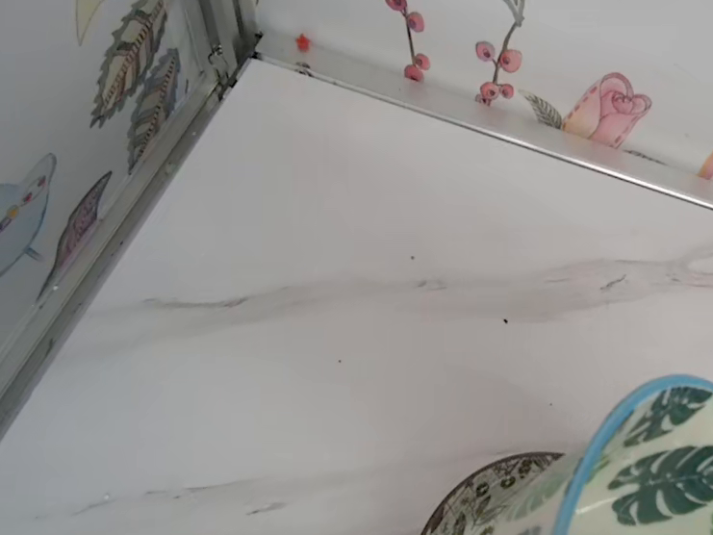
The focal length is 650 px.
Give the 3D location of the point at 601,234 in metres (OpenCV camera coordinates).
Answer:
(0.156, -0.021, 0.391)

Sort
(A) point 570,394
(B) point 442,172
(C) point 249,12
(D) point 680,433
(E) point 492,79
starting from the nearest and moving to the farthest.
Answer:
(D) point 680,433 → (A) point 570,394 → (B) point 442,172 → (E) point 492,79 → (C) point 249,12

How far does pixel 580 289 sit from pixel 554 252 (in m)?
0.028

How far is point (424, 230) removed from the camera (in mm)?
396

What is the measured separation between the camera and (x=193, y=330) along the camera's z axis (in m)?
0.365

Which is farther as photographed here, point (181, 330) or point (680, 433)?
point (181, 330)

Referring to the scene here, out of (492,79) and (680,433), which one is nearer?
(680,433)

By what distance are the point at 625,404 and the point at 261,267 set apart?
272mm

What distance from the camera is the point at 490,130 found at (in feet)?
1.495

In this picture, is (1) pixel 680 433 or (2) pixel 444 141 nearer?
(1) pixel 680 433

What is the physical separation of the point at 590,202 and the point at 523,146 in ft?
0.194

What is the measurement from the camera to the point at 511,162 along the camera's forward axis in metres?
0.423

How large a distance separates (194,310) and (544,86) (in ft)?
0.866

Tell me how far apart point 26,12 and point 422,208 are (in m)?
0.210

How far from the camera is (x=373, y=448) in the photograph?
0.326 meters

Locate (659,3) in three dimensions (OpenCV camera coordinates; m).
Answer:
(0.184, -0.152, 0.374)

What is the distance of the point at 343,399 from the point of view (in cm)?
34.1

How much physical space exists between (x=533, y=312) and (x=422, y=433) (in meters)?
0.094

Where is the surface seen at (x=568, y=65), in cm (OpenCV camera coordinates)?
(14.4, -12.8, 42.7)

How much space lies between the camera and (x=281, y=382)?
347mm

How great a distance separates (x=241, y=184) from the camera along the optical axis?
1.366 feet

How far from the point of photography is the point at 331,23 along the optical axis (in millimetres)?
486

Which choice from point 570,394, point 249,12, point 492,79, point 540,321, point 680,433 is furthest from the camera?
point 249,12
